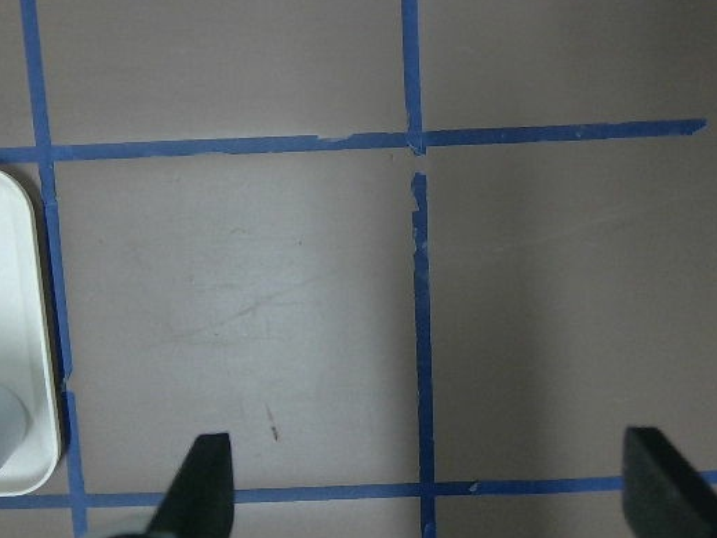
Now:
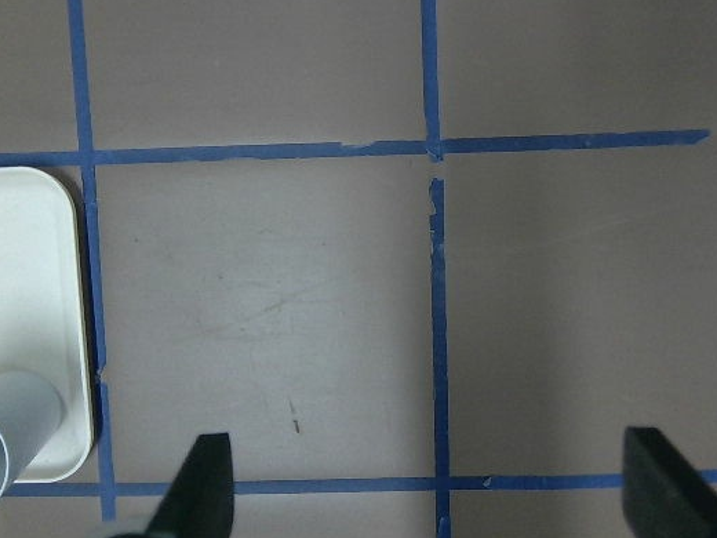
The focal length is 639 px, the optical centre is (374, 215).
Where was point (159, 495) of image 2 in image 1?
[134, 505]
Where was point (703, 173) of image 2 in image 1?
[700, 164]
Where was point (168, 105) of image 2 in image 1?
[131, 97]
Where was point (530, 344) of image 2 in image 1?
[518, 345]
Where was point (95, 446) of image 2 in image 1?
[64, 456]
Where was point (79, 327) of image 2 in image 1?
[41, 334]
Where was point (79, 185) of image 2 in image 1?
[37, 183]
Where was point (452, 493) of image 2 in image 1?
[438, 499]
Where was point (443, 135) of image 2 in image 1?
[425, 127]
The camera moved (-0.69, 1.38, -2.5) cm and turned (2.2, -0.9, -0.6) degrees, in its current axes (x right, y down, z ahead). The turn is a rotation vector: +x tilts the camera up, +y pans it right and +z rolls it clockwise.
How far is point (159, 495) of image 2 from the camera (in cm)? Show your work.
Same point in image 1: (134, 505)
Lens distortion: small
Corrected for the turn = (134, 505) rotated by (-2.2, 0.9, 0.6) degrees = (138, 531)
Disparity in y = 531 - 495 = 36 px
Pixels from centre = 531 - 215 = 316 px
Depth = (focal length * move down - pixels from centre * move ahead) / disparity = (639 * 1.38 - 316 * (-2.5)) / 36 = (881.82 - (-790)) / 36 = 1671.82 / 36 = 46.4 cm
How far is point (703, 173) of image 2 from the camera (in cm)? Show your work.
Same point in image 1: (700, 164)
Lens distortion: small
Corrected for the turn = (700, 164) rotated by (-2.2, 0.9, 0.6) degrees = (712, 192)
Disparity in y = 192 - 173 = 19 px
Pixels from centre = 192 - 215 = -23 px
Depth = (focal length * move down - pixels from centre * move ahead) / disparity = (639 * 1.38 - (-23) * (-2.5)) / 19 = (881.82 - 57.5) / 19 = 824.32 / 19 = 43.4 cm
